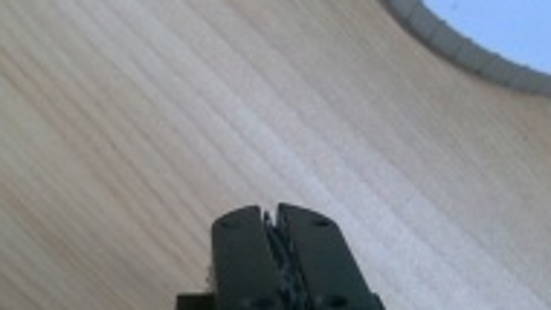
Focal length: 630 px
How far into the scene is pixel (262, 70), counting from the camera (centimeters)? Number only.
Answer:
22.5
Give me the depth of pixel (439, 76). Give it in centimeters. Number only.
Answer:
22.8
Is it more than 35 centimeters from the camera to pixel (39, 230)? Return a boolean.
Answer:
false
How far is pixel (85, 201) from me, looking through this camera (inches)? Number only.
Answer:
8.3
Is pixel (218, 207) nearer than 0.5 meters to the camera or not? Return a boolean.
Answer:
true
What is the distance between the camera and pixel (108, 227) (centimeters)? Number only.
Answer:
20.9
